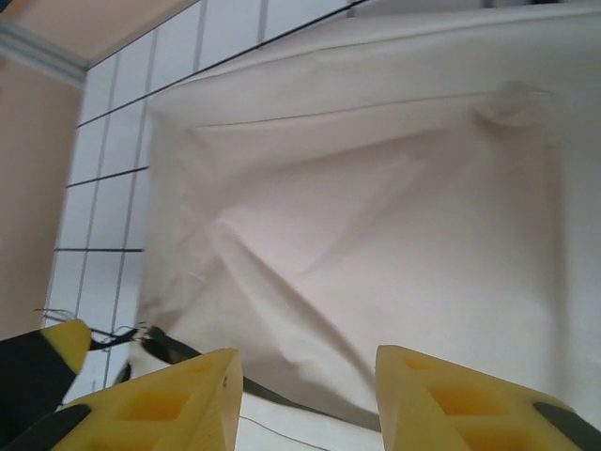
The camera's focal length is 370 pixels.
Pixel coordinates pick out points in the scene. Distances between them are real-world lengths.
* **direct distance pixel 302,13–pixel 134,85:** 28 cm
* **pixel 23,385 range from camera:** 20 cm
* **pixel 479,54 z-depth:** 18 cm
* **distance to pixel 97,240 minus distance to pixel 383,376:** 41 cm
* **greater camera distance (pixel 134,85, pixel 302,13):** pixel 134,85
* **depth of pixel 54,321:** 53 cm
